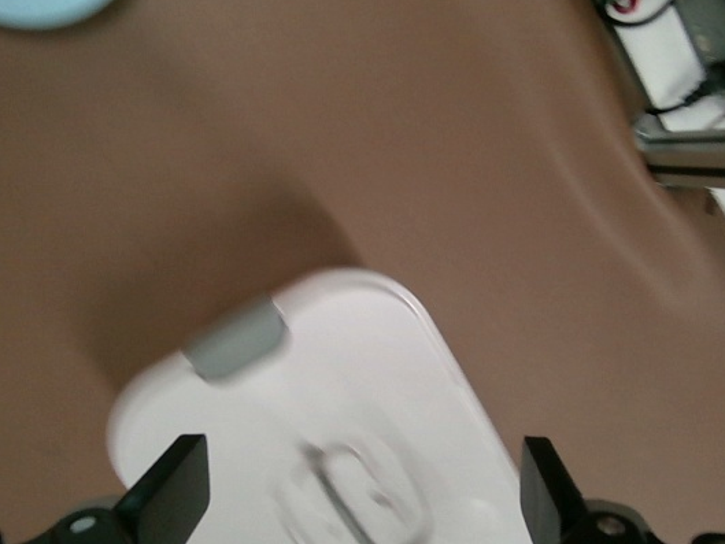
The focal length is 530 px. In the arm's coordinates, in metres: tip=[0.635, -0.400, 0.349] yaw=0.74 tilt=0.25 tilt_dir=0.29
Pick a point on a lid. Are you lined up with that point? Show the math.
Lid: pixel (352, 369)
Going straight down, the gripper lands at: (315, 303)
Offset right in the image: about 0.024 m
Offset up in the image: about -0.050 m
Image right, in the arm's axes = (cos(yaw), sin(yaw)) = (cos(0.74), sin(0.74)) = (0.738, 0.674)
Image up, in the arm's axes = (-sin(yaw), cos(yaw)) = (-0.674, 0.738)
Move = offset right * image right + offset up * image up = 0.024 * (0.738, 0.674) + (-0.050) * (-0.674, 0.738) = (0.051, -0.021) m
Target = tip + move = (0.635, -0.400) + (0.051, -0.021) = (0.686, -0.421) m
Distance to move = sqrt(0.051^2 + (-0.021)^2) = 0.055 m
Lined up (within 0.02 m)? 0.055 >= 0.02, so no
